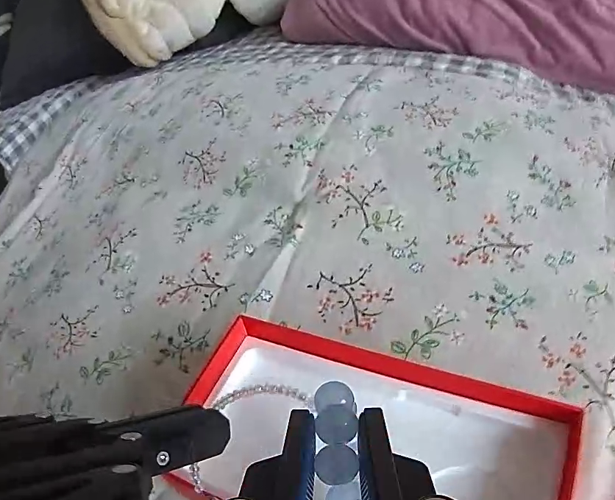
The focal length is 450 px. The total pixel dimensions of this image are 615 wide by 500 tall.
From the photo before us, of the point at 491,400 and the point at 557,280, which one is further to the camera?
the point at 557,280

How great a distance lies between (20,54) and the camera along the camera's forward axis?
73.8cm

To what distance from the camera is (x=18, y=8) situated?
2.494 feet

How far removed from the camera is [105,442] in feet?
0.421

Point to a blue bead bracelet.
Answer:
(337,437)

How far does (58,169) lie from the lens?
525 mm

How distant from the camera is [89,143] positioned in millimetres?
535

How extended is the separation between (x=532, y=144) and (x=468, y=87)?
10.3cm

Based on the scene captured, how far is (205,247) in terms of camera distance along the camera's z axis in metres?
0.345

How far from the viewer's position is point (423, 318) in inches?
10.68

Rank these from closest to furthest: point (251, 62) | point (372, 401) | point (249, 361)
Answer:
point (372, 401)
point (249, 361)
point (251, 62)

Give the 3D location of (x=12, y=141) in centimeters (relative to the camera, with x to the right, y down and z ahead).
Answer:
(-52.1, -20.7, 66.6)

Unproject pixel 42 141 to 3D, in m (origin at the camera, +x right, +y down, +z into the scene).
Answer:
(-0.428, -0.188, 0.630)

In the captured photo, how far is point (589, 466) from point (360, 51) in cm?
52.0

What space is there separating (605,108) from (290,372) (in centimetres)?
41.6

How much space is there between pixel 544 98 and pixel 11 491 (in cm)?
49.0

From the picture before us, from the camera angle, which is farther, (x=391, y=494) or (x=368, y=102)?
(x=368, y=102)

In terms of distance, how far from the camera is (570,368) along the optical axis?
0.744ft
